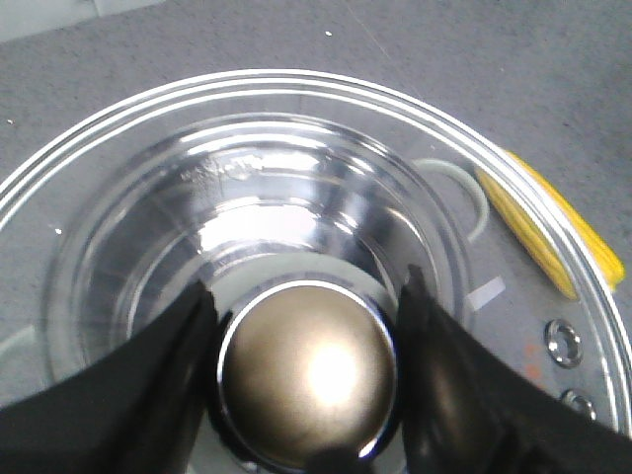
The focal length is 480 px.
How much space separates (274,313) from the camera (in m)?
0.11

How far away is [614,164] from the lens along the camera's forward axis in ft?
1.66

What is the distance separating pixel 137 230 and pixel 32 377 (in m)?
0.25

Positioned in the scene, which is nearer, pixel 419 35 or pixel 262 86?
pixel 262 86

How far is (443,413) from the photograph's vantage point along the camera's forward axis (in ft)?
0.29

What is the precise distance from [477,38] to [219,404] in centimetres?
59.7

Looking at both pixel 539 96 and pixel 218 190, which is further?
pixel 539 96

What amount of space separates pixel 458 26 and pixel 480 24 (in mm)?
29

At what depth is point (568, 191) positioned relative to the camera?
1.594ft

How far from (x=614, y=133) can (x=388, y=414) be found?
0.54 metres

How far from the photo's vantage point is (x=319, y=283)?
11.0 cm

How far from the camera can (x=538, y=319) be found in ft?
1.36

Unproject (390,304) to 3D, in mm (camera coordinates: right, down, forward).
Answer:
(19, 23, 123)

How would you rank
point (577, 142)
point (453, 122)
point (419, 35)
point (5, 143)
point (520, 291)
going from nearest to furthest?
point (453, 122) → point (520, 291) → point (5, 143) → point (577, 142) → point (419, 35)

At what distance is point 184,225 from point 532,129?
0.44 metres

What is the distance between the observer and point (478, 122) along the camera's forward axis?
1.720 feet

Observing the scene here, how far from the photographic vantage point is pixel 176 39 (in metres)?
0.56

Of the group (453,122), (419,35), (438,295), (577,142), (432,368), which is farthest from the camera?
(419,35)

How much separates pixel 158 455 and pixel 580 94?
1.977 feet

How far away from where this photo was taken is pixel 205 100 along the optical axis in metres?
0.19

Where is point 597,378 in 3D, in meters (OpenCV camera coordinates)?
(0.095, 0.055, 0.165)

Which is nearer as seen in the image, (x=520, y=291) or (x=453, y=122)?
(x=453, y=122)

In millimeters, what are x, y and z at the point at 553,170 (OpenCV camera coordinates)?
(241, -46, 498)
